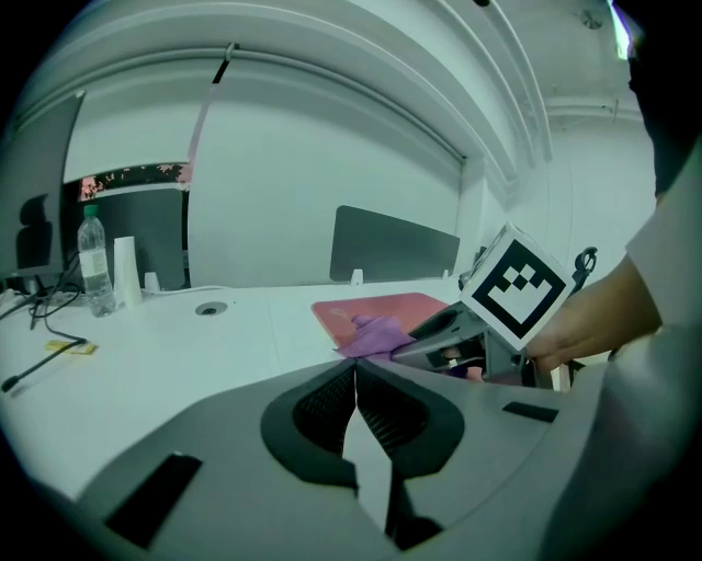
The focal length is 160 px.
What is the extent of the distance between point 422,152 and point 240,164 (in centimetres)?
105.0

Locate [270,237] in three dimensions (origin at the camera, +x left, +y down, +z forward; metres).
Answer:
(0.332, -0.170, 0.621)

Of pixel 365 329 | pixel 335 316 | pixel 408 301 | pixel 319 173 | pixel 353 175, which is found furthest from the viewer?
pixel 353 175

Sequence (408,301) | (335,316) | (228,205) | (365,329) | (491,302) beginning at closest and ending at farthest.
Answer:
(491,302), (365,329), (335,316), (408,301), (228,205)

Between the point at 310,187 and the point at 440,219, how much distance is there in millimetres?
976

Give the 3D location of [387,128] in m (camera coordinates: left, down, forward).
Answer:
(-0.196, -0.838, 0.724)

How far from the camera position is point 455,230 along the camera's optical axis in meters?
1.264

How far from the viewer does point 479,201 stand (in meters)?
1.072

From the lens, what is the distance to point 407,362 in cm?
17.1

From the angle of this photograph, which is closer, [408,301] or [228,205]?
[408,301]

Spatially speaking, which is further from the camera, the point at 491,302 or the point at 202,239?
the point at 202,239

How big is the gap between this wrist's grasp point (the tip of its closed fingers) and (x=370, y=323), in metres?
0.102

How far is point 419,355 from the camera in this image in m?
0.155

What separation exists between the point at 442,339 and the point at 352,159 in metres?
0.843

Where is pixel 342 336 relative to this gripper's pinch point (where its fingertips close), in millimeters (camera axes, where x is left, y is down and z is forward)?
(24, 42, 152)

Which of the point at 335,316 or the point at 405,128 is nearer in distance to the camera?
the point at 335,316

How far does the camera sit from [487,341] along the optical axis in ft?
0.334

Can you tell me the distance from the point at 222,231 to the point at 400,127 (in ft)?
3.566

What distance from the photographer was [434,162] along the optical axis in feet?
3.155

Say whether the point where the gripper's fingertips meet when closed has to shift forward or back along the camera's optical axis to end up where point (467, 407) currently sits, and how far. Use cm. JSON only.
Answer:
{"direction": "back", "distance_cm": 6.1}

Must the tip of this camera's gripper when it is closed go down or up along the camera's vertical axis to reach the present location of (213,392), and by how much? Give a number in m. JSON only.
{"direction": "down", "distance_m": 0.066}

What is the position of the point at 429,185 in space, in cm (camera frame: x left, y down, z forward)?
(-52.6, -63.9, 98.8)

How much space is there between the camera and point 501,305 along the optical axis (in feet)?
0.300

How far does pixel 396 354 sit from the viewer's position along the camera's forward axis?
181mm

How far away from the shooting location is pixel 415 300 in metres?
0.476

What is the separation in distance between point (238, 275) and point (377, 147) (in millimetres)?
913
